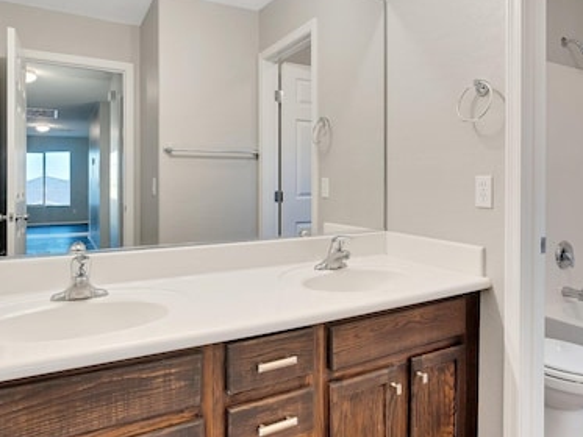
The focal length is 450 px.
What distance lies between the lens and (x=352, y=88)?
79.5 inches

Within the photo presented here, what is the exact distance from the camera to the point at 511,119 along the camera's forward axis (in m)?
1.43

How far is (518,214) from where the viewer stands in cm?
144

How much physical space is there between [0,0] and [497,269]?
6.13 feet

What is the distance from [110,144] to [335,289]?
0.98 metres

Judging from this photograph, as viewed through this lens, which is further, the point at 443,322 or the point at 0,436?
the point at 443,322

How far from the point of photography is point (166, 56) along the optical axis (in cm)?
166

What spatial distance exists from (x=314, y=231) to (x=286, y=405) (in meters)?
0.87

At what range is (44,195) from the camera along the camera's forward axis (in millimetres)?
1528

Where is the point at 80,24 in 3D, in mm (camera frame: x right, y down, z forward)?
(-706, -660, 1520)

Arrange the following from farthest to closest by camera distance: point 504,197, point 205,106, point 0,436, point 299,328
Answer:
point 205,106 → point 504,197 → point 299,328 → point 0,436

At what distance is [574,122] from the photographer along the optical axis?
2651 mm

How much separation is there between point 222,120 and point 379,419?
47.4 inches

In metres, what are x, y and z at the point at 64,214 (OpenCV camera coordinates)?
(-0.74, -0.02, 1.53)

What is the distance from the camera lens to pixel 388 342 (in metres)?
1.41

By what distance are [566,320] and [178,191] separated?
2.19 metres

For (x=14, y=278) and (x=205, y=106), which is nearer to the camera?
(x=14, y=278)

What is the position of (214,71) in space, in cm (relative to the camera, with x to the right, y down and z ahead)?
(-30, -59, 176)

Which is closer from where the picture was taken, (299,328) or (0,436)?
(0,436)

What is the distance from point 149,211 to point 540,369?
57.8 inches

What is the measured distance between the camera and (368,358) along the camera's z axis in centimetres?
137

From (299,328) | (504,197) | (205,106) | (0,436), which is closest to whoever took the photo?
(0,436)

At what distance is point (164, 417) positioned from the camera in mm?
1088
